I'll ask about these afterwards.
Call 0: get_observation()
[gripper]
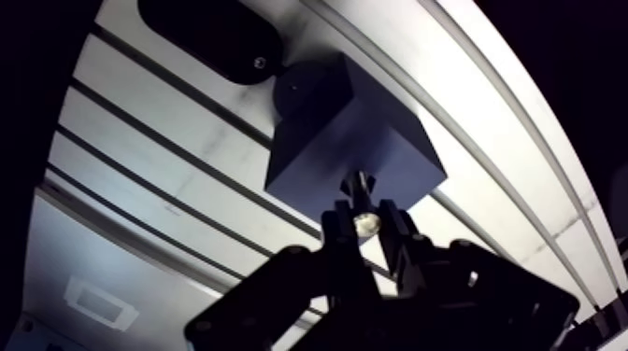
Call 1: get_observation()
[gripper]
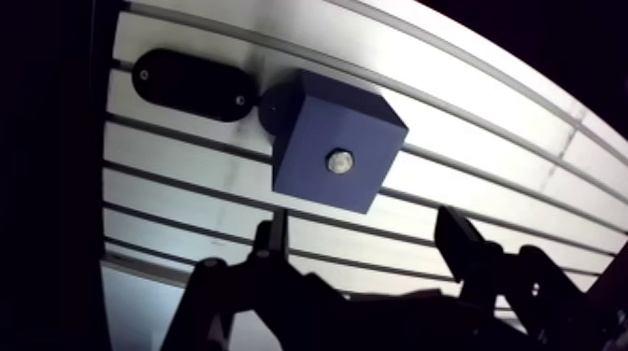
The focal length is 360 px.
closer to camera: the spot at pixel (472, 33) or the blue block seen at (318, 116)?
the blue block seen at (318, 116)

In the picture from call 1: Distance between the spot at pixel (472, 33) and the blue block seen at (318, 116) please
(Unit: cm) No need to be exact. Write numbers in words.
seventeen centimetres

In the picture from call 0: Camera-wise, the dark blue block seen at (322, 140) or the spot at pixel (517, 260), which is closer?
the dark blue block seen at (322, 140)

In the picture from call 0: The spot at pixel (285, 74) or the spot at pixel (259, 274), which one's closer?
the spot at pixel (259, 274)

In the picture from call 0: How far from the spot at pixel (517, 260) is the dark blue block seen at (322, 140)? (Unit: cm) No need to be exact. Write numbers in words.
thirty-one centimetres

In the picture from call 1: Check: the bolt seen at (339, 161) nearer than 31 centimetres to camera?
yes

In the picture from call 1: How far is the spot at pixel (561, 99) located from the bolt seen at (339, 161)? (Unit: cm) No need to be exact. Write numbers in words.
twenty-six centimetres

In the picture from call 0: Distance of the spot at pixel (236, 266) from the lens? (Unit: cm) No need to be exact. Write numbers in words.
thirty-five centimetres

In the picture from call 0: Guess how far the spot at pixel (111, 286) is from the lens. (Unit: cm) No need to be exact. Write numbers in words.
thirty-seven centimetres

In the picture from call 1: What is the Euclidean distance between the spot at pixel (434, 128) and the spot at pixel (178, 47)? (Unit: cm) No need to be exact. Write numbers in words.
twenty-three centimetres

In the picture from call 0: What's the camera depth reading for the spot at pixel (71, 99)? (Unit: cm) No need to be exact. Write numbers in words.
twenty-four centimetres

